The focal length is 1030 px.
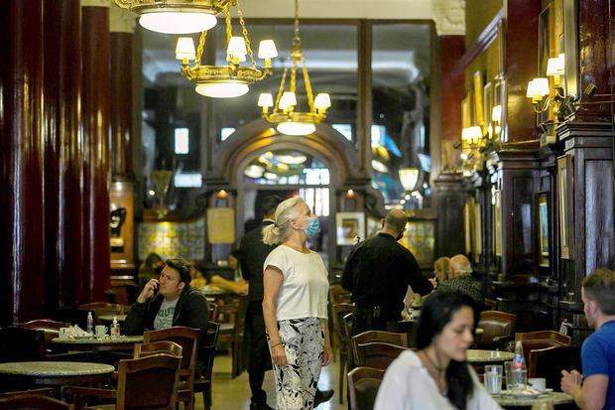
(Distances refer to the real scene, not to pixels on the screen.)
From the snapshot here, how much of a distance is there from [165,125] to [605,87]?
10.1 meters

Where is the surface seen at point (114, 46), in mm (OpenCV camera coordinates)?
(-3303, -2717, 17594)

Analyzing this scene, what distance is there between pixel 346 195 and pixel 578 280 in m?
8.78

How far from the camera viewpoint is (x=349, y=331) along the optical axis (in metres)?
9.50

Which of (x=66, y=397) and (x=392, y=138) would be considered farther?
(x=392, y=138)

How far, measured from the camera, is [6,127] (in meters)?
8.62

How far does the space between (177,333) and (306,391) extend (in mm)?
1631

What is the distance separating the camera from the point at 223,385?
441 inches

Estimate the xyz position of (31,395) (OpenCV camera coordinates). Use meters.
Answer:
(-1.11, 0.76, 4.12)

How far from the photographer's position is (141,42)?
17766mm

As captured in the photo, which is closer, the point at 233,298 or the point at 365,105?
the point at 233,298

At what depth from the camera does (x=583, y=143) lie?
8773mm

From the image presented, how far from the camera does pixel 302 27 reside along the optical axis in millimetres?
17812

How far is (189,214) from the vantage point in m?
17.3

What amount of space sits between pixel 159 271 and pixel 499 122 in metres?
4.92

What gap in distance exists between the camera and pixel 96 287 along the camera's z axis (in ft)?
46.6

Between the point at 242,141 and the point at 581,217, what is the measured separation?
929 cm

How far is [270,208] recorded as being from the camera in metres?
8.67

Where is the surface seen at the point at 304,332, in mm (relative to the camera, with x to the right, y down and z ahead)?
(-20, 720, 5828)

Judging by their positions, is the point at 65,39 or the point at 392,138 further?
the point at 392,138

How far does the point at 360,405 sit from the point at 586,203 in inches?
183

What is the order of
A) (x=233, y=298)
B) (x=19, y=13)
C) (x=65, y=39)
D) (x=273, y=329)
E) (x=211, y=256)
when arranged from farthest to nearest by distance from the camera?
(x=211, y=256) > (x=233, y=298) > (x=65, y=39) > (x=19, y=13) > (x=273, y=329)

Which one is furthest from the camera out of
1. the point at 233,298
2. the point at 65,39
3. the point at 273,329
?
the point at 233,298
